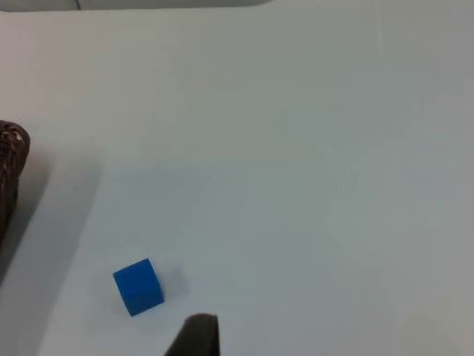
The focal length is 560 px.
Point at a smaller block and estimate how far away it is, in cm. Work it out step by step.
Pixel: (139, 287)
Endpoints: (130, 266), (149, 309)
Size in the image = sqrt((149 - 130)^2 + (309 - 266)^2) = 47 px
Physical size ≈ 3.7 cm
Depth = focal length * physical size / size in the image = 560 * 3.7 / 47 = 44.1 cm
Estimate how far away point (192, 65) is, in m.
0.648
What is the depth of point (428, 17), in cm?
67.3
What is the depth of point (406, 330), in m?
0.415
